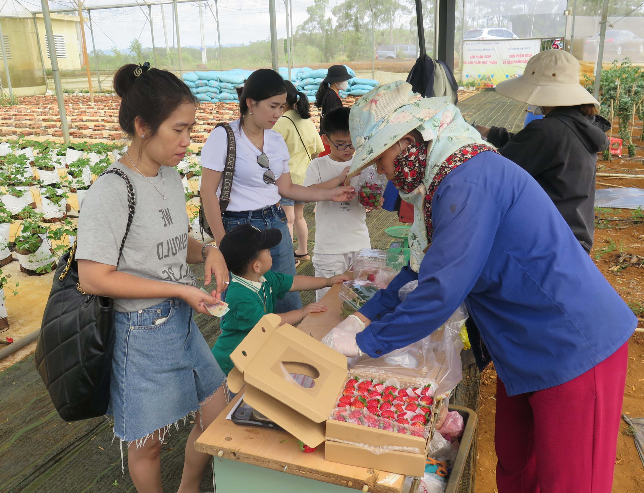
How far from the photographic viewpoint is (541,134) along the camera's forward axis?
212 cm

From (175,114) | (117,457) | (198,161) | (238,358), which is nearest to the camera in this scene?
(238,358)

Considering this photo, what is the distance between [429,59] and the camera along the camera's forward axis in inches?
140

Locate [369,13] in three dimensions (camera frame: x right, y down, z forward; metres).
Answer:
(1.32, -6.55, 13.70)

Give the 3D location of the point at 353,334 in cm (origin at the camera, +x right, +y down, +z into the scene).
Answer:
(9, 25, 139)

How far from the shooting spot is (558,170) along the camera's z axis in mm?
2104

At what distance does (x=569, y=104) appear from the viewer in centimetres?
214

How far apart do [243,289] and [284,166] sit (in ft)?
2.80

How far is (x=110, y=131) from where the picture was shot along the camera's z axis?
36.0 ft

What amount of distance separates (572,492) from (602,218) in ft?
16.8

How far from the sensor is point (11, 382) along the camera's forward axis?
2.62m

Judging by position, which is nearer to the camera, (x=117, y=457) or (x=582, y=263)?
(x=582, y=263)

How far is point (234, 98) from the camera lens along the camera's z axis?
14141 millimetres

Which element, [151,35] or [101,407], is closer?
[101,407]

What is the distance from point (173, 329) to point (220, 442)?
1.39 feet

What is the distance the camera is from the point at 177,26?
33.6 ft

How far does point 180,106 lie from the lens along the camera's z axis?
4.50ft

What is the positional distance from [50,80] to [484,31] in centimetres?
1568

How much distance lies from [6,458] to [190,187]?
14.4ft

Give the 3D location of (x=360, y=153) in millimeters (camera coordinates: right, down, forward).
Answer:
(106, -256, 1340)

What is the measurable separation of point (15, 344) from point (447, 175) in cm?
286

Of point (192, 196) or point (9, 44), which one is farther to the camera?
point (9, 44)

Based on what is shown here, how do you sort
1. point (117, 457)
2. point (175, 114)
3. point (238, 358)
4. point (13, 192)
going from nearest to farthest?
point (238, 358)
point (175, 114)
point (117, 457)
point (13, 192)
